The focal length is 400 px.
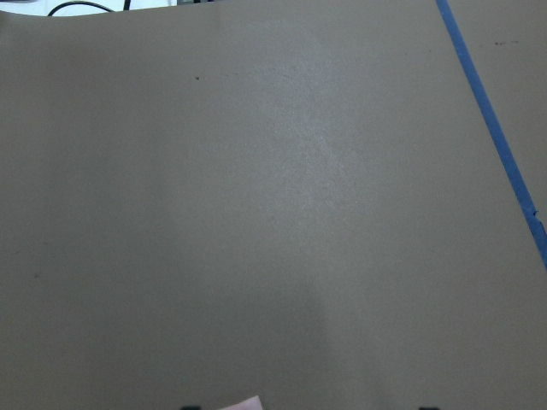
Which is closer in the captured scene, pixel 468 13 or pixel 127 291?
pixel 127 291

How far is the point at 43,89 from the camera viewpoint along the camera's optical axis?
0.297 m

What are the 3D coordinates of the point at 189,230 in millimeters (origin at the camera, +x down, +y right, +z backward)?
(17, -56, -259)

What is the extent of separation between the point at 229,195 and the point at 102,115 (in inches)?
4.48

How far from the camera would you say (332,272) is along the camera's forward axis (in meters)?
0.251

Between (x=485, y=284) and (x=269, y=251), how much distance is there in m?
0.139

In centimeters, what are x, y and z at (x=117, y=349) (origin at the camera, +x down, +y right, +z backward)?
(8.5, -9.2, -23.0)

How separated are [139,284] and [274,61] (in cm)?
19.6

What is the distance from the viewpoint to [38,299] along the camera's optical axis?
24.0 cm

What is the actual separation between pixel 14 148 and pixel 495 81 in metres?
0.364

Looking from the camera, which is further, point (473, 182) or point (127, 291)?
point (473, 182)

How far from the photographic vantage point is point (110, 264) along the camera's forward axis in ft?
0.816

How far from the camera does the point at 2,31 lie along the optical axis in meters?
0.315

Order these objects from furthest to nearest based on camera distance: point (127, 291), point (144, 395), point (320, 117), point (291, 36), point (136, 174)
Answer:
1. point (291, 36)
2. point (320, 117)
3. point (136, 174)
4. point (127, 291)
5. point (144, 395)

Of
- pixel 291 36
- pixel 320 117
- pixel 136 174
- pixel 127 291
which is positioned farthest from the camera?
pixel 291 36

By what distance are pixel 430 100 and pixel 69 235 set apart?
27.5cm

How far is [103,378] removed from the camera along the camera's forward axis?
8.84 inches

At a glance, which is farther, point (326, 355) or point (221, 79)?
point (221, 79)

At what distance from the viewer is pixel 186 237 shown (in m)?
0.257

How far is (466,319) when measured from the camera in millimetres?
243

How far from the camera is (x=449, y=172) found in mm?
281

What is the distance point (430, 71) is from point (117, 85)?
24.4 cm

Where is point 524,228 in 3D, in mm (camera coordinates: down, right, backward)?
(17, 169, -266)
